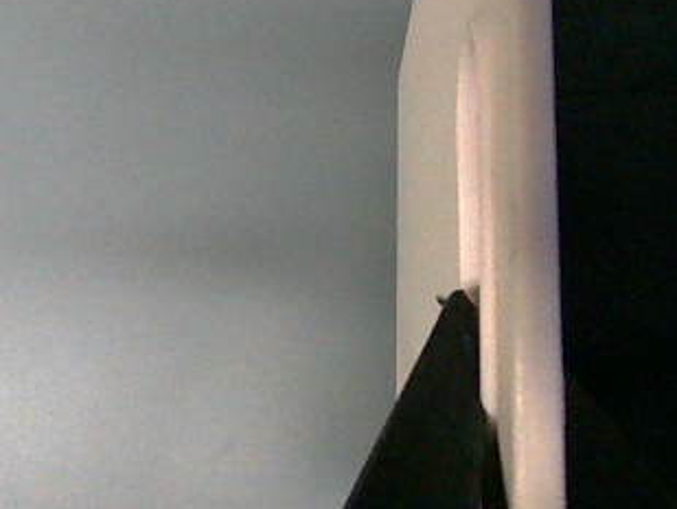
- Hey, which is nearer the camera, the spot at pixel (614, 494) or the spot at pixel (53, 16)?
= spot at pixel (614, 494)
- What is the depth value of the spot at pixel (509, 448)? (Unit: centimetres)
= 7.3
- Check which of the spot at pixel (452, 400) and the spot at pixel (248, 387) is farther from the camera.
= spot at pixel (248, 387)
- How far from the camera would you say the spot at pixel (44, 207) is? (Unit: centimetres)
= 28.5
- how far apart the spot at pixel (614, 494) and the spot at pixel (248, 387)
(Unit: centimetres)
= 21.7
